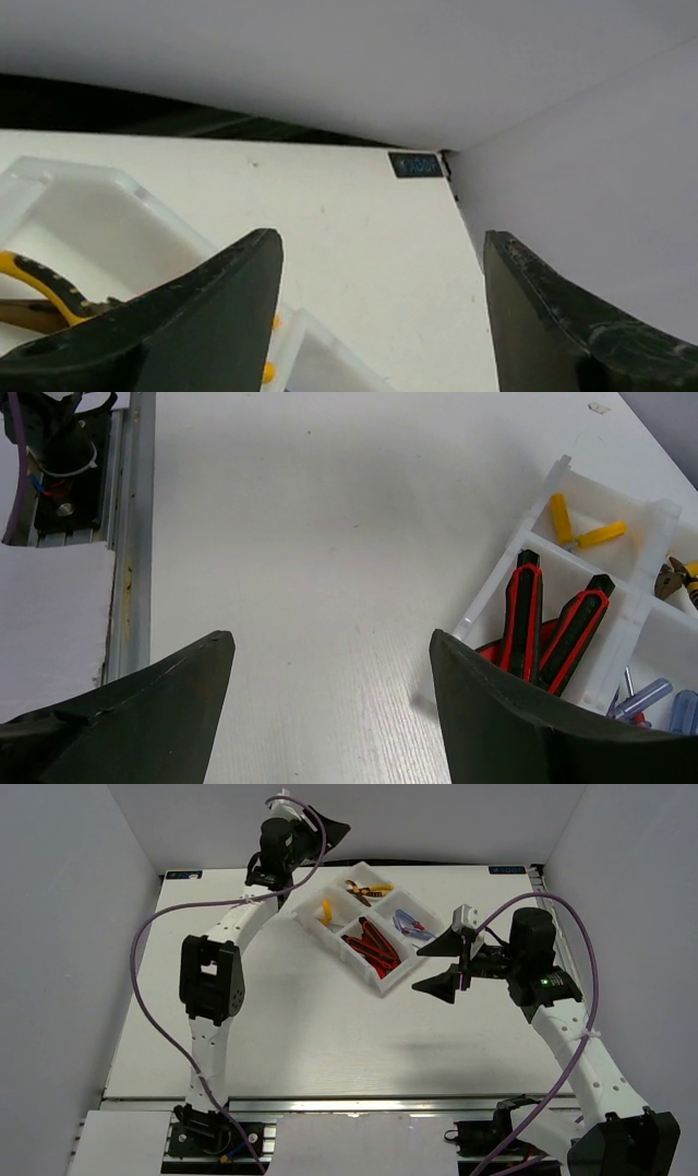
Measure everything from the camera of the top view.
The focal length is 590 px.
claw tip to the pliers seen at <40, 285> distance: 24 cm
